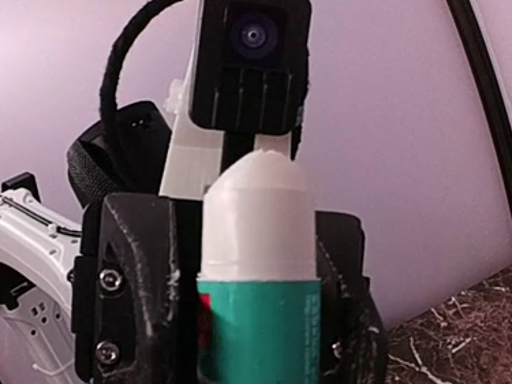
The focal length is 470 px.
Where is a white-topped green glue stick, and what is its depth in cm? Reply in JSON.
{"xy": [258, 276], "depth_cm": 8.0}
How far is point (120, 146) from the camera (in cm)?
21.9
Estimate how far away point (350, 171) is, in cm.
73.3
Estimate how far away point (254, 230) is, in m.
0.081
